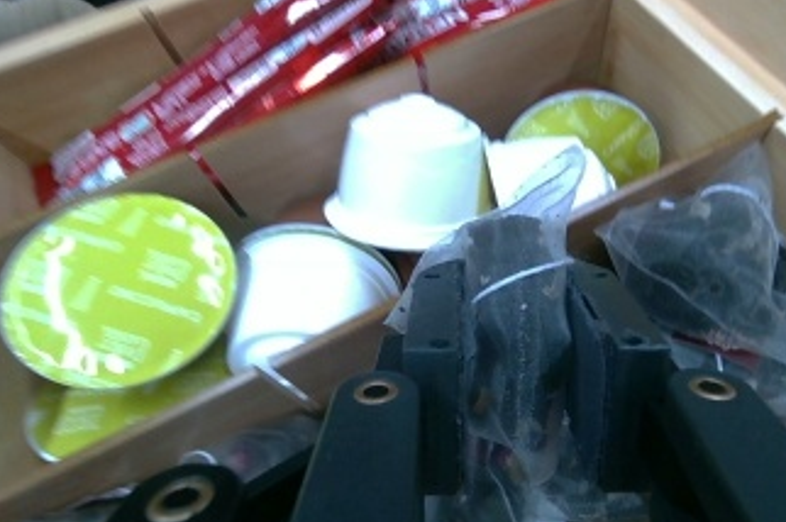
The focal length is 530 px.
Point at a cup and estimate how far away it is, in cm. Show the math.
Location: (411, 193)
Opposite edges: (394, 249), (438, 104)
Size in the image = sqrt((438 - 394)**2 + (249 - 104)**2) = 152 px
Physical size ~ 4.2 cm
Distance = focal length * physical size / size in the image = 530 * 4.2 / 152 = 14.6 cm
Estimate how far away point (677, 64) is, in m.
0.155
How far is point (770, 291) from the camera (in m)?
0.126
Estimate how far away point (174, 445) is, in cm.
11.8
